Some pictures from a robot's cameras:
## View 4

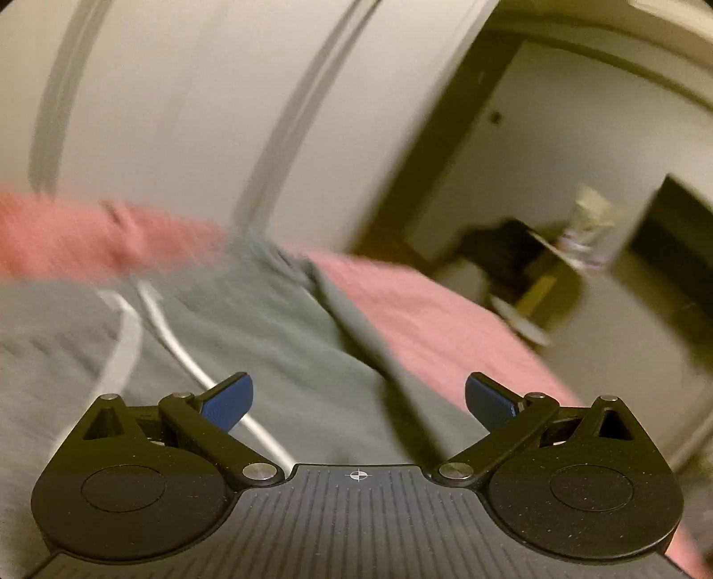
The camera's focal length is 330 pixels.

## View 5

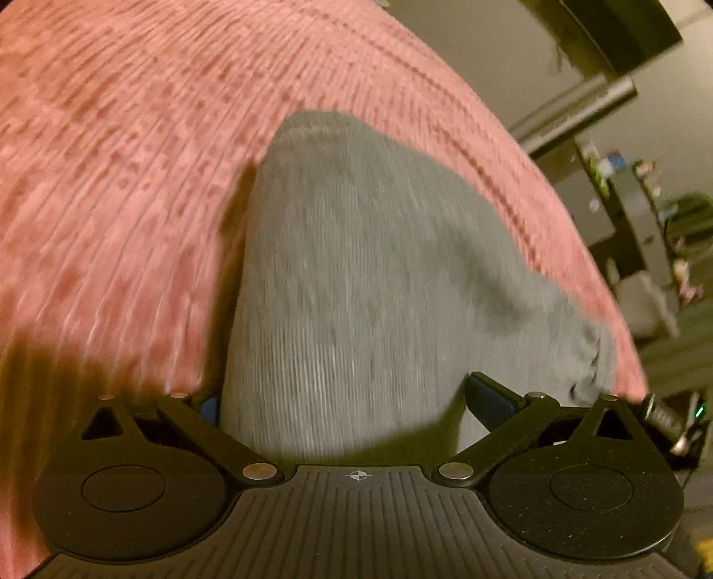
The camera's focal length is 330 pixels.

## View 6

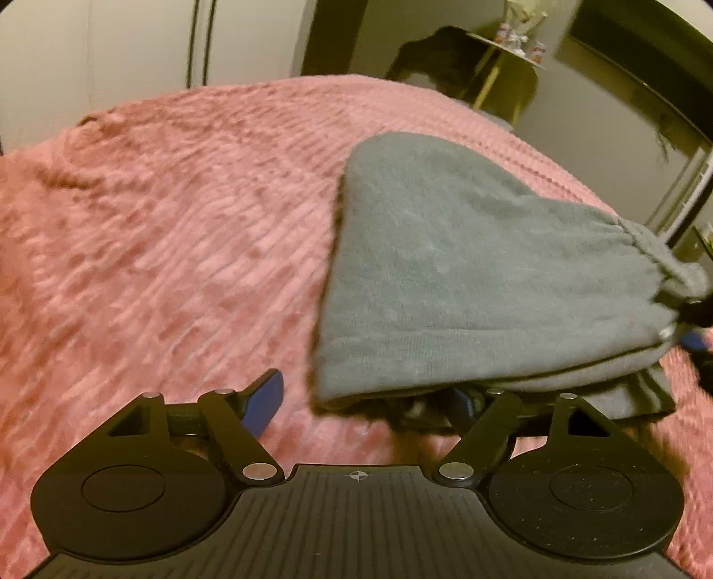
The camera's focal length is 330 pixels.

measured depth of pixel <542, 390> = 144 millimetres
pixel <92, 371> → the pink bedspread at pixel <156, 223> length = 117 millimetres
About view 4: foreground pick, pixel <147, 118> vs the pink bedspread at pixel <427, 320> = the pink bedspread at pixel <427, 320>
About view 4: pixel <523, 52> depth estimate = 1831 millimetres
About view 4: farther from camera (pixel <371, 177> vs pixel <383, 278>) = pixel <371, 177>
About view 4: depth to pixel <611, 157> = 1427 millimetres
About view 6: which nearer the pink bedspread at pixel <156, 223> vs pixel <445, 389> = pixel <445, 389>
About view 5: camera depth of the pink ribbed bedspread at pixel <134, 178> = 123 millimetres
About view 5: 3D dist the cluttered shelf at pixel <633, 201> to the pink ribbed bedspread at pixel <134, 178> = 1794 millimetres
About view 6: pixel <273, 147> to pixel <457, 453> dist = 318 millimetres
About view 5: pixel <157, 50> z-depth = 142 millimetres
